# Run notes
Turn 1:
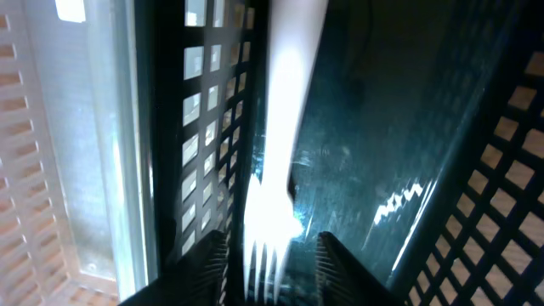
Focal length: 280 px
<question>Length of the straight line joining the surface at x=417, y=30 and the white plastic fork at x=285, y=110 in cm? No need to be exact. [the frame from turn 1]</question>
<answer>Around 7 centimetres</answer>
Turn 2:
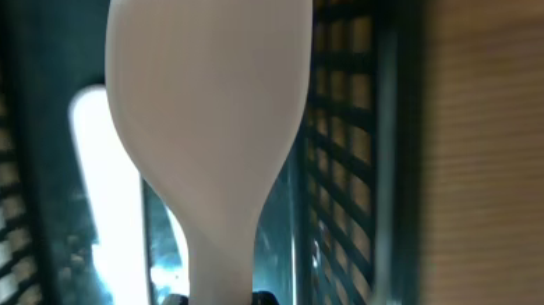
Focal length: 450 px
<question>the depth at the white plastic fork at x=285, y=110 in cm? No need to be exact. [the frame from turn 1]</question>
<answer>Around 14 centimetres</answer>
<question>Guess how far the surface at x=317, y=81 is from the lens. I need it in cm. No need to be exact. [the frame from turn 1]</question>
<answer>Around 13 centimetres</answer>
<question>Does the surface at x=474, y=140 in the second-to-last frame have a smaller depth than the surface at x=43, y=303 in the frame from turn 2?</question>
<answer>Yes</answer>
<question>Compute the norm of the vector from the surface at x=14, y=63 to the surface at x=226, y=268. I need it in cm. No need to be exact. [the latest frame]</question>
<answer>Around 11 centimetres</answer>
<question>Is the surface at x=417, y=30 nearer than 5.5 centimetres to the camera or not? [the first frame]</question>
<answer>No</answer>
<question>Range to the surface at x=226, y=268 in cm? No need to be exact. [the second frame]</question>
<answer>Around 9 centimetres</answer>
